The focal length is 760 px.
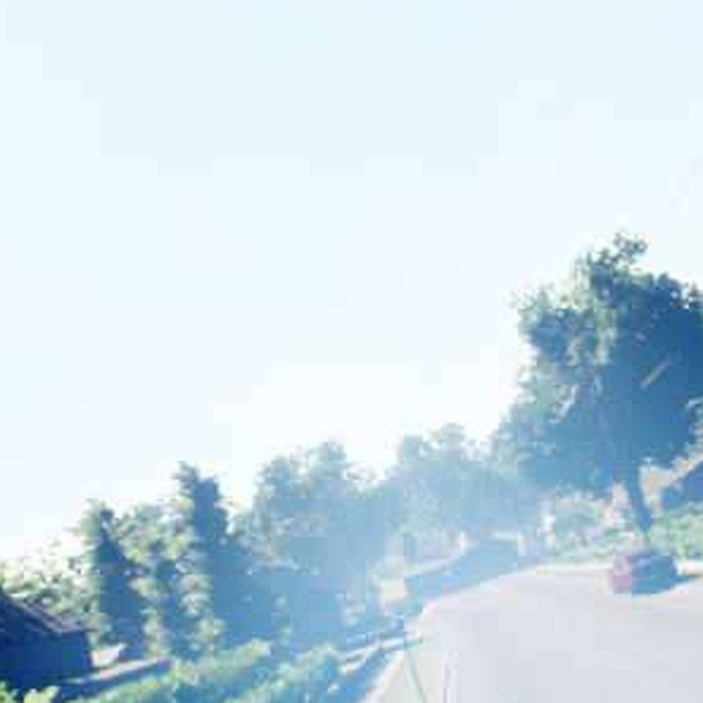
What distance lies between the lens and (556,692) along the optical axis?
1493cm

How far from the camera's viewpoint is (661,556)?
27371 millimetres

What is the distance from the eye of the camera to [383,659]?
115 feet

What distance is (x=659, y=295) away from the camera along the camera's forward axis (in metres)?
61.2

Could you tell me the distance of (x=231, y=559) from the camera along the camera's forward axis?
2042 inches

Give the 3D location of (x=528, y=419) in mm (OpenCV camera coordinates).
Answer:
(13604, 5508, 57105)

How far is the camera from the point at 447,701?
1819cm

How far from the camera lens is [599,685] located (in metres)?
14.3

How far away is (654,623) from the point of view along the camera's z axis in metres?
19.8

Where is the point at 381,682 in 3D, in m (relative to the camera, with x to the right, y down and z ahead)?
(1.09, 12.11, 25.83)

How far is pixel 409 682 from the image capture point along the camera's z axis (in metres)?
23.3

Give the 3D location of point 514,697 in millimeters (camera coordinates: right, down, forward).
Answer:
(3721, 7896, 15932)
